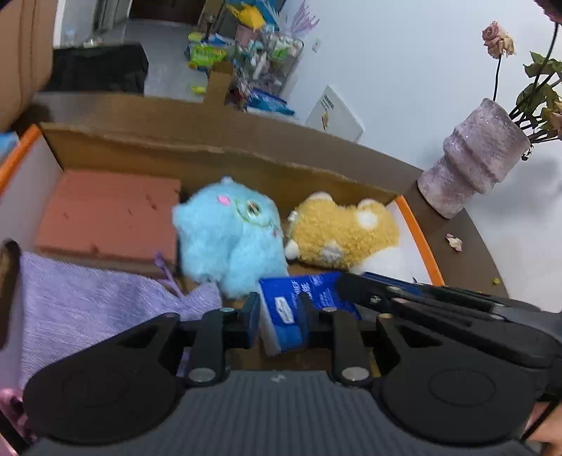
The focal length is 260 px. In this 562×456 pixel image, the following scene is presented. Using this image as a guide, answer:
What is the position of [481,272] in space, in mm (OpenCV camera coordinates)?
(406, 77, 409)

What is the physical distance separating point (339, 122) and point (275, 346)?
115.0 centimetres

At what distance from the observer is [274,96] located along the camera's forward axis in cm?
161.7

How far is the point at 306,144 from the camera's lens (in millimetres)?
368

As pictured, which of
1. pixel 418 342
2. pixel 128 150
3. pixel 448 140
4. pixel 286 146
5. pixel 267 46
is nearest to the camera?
pixel 418 342

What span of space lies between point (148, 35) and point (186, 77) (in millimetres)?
1515

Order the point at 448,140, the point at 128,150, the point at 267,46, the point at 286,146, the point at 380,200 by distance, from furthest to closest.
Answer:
the point at 267,46 → the point at 448,140 → the point at 286,146 → the point at 380,200 → the point at 128,150

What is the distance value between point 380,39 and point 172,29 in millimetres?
3385

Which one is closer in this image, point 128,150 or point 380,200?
point 128,150

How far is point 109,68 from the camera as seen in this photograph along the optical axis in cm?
60.3

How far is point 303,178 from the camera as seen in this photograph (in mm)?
212

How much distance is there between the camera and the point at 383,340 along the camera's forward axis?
8.2cm

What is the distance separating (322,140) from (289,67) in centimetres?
155.2

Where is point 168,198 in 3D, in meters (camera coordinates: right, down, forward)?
(-0.079, -0.025, 0.174)

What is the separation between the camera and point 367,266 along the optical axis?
0.204 metres

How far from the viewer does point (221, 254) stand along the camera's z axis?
168 millimetres

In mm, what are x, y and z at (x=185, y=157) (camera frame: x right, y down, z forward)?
(-69, -56, 176)

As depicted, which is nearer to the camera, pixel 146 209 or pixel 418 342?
pixel 418 342

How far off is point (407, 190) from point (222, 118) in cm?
33.8

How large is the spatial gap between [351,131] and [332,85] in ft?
1.203

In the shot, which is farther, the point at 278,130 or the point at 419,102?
the point at 419,102

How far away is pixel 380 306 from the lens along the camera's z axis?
142 mm

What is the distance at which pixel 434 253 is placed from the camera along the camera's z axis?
1.163 feet
